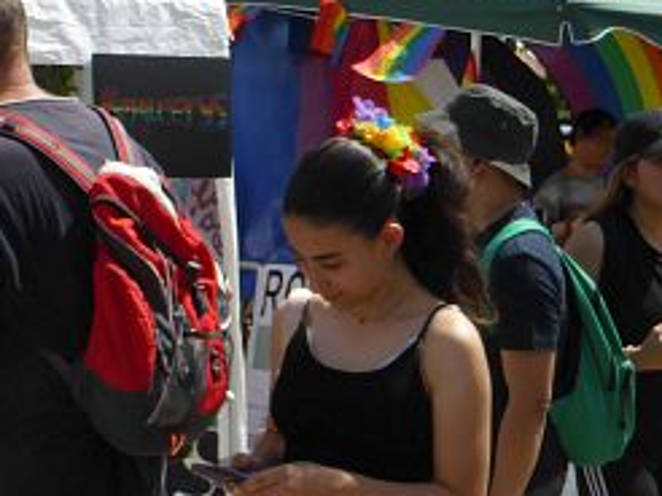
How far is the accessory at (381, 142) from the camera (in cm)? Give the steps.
Edge pixels: (347, 115), (429, 180)
True size ≈ 16.6 cm
Size in the image = sqrt((429 - 347)^2 + (180 - 115)^2) = 105 px
Focal length ≈ 1710 px
Depth = focal length * true size / size in the image = 1710 * 16.6 / 105 = 270.3 cm
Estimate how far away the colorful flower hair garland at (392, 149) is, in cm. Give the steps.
Edge pixels: (348, 114), (430, 180)
True size ≈ 16.6 cm
Size in the image = sqrt((430 - 348)^2 + (180 - 114)^2) = 105 px
Depth = focal length * true size / size in the image = 1710 * 16.6 / 105 = 270.3 cm
